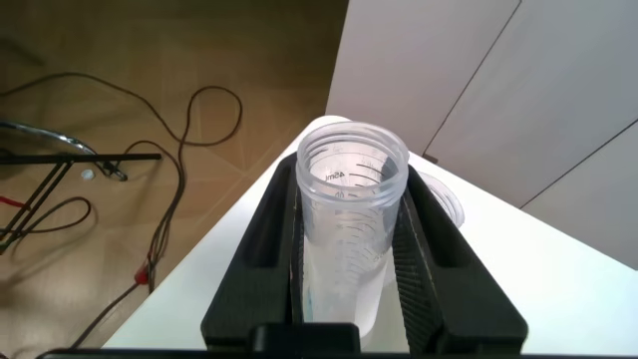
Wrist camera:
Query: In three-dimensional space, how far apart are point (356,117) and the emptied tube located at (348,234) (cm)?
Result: Approx. 108.8 cm
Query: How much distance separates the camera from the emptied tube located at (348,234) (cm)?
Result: Approx. 9.9 cm
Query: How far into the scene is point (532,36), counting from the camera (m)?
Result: Approx. 0.794 m
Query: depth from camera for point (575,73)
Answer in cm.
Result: Approx. 80.6 cm
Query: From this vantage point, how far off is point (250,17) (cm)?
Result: Approx. 177.6 cm
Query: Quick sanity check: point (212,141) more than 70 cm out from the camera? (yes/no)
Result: Yes
